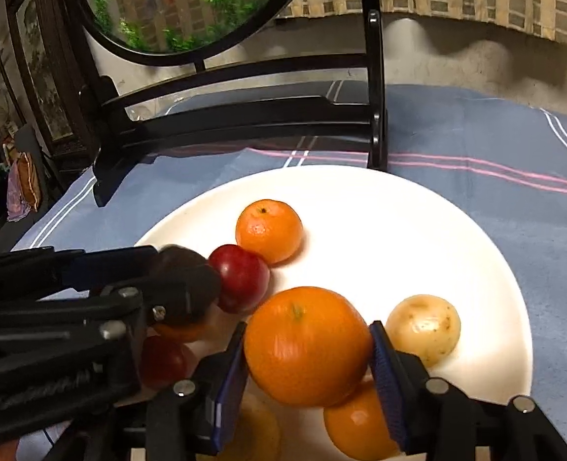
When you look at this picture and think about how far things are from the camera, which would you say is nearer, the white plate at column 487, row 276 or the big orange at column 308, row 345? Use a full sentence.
Of the white plate at column 487, row 276 and the big orange at column 308, row 345, nearest the camera position is the big orange.
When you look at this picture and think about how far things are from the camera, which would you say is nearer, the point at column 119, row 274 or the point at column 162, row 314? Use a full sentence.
Of the point at column 119, row 274 and the point at column 162, row 314, nearest the camera position is the point at column 162, row 314.
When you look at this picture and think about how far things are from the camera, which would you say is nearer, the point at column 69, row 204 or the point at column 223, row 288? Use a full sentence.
Of the point at column 69, row 204 and the point at column 223, row 288, nearest the camera position is the point at column 223, row 288.
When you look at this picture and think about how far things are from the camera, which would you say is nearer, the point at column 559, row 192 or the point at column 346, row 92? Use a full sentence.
Of the point at column 559, row 192 and the point at column 346, row 92, nearest the camera position is the point at column 559, row 192.
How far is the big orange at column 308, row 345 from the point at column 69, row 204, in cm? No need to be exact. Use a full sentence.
The segment joining the big orange at column 308, row 345 and the point at column 69, row 204 has a length of 42 centimetres.
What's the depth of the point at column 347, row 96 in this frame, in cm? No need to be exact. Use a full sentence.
The distance between the lens and the point at column 347, row 96 is 39 centimetres.
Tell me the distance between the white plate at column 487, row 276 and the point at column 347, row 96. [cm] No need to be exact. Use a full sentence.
Taking depth into account, the white plate at column 487, row 276 and the point at column 347, row 96 are 33 centimetres apart.
